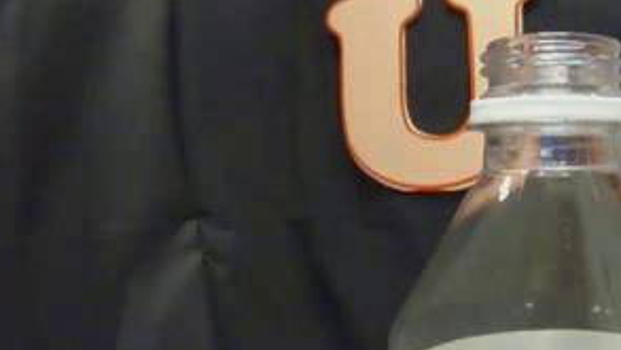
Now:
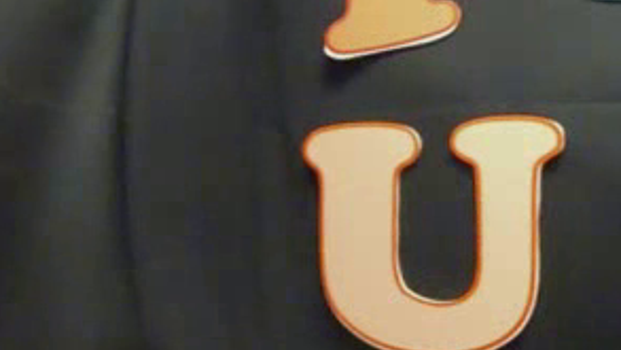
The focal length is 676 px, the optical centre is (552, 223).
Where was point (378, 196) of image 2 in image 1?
[387, 49]
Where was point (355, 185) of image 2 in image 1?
[368, 43]
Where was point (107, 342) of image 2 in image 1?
[158, 200]
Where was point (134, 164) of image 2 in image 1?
[186, 51]
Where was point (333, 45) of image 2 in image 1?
out of view
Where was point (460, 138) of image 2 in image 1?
out of view
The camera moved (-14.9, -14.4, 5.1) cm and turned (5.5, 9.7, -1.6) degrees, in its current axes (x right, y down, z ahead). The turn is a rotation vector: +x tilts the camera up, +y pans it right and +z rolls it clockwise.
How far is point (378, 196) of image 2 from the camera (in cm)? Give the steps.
In image 1: (387, 49)
Lens distortion: too large to triangulate
Depth ≈ 75.5 cm
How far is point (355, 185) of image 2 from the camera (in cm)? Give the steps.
In image 1: (368, 43)
Lens distortion: too large to triangulate
Depth ≈ 75.6 cm
